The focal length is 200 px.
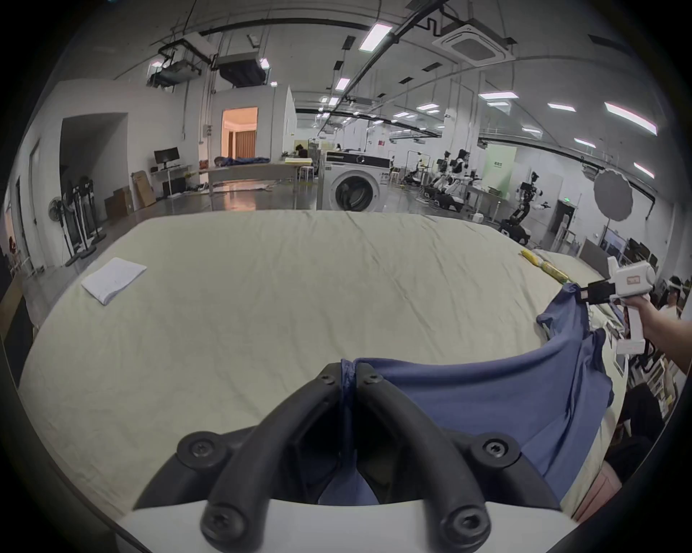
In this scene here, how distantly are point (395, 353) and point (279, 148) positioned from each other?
21.433ft

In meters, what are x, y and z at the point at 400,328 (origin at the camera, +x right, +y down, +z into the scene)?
(0.088, 0.084, 0.318)

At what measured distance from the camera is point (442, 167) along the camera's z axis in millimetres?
4854

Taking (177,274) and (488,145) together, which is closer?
(177,274)

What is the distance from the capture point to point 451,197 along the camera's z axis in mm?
4181

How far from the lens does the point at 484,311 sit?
375 millimetres

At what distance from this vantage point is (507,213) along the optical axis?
149.28 inches

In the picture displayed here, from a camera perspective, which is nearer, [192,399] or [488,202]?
[192,399]

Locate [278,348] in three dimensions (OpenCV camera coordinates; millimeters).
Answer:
(-93, 98, 259)

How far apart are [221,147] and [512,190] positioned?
7.95 meters

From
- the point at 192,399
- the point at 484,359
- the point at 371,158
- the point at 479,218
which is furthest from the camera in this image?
the point at 479,218

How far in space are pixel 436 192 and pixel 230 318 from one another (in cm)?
543.4

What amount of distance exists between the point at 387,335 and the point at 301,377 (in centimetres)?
14.4

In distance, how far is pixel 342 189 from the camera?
1.73 meters

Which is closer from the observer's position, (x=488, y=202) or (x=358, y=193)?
(x=358, y=193)

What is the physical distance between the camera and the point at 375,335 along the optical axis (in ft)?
0.99

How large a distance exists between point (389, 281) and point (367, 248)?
151mm

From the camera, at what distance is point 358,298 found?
0.37m

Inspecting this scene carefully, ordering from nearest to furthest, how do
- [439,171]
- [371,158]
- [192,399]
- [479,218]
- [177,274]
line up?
[192,399] < [177,274] < [371,158] < [479,218] < [439,171]

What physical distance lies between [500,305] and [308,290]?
1.450ft

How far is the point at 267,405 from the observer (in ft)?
0.62

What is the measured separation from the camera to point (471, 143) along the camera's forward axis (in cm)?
514.3

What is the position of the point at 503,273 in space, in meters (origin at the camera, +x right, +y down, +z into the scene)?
(0.508, -0.010, 0.537)
